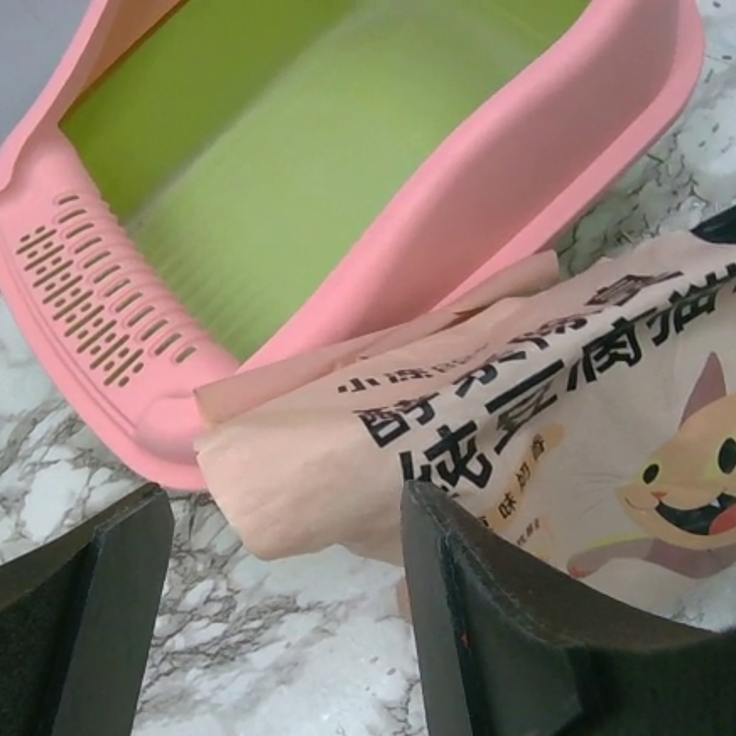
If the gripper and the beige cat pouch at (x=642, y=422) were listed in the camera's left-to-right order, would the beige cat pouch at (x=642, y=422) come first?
No
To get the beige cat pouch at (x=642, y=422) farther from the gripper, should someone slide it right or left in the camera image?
Right
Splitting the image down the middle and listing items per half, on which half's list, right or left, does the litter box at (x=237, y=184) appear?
Left
